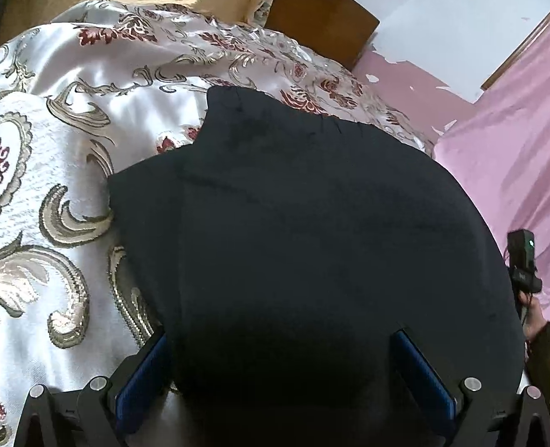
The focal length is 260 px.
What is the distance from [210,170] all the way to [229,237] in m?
0.047

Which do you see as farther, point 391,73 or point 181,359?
point 391,73

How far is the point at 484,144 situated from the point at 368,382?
1.023 m

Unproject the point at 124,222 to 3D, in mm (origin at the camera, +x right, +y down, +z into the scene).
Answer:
(-71, -2, 107)

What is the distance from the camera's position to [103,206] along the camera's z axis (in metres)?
0.104

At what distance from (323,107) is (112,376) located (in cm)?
54.6

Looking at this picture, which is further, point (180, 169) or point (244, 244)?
point (180, 169)

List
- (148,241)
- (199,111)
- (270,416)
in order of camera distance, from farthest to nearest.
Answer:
(199,111), (148,241), (270,416)

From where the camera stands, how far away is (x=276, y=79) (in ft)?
1.432

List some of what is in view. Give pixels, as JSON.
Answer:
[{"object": "bedspread", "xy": [40, 199]}, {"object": "dark garment", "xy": [311, 258]}]

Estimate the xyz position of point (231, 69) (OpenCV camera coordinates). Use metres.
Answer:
(-0.070, -0.245, 0.350)

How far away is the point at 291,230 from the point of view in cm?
12.5

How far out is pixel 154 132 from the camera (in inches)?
6.97

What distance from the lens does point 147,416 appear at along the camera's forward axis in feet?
0.201

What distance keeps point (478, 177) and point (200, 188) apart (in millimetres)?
971

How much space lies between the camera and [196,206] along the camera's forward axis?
0.395 ft

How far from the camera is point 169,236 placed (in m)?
0.108

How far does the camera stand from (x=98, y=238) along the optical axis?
9.4 cm
